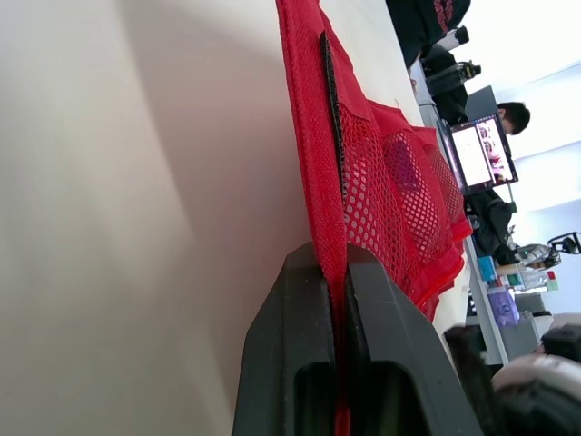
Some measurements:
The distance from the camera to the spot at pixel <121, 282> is 3.2 inches.
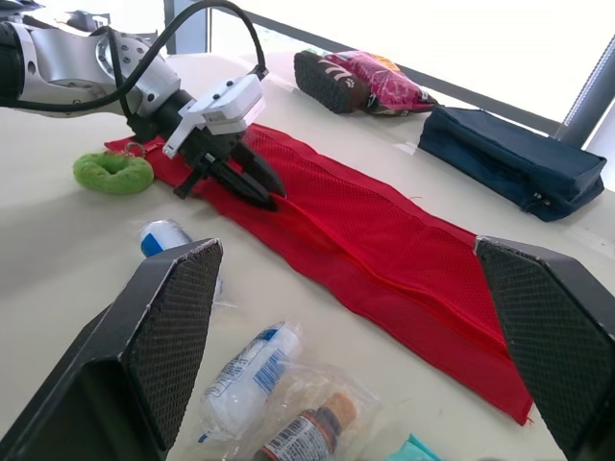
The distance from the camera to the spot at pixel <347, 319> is 11.0 inches.
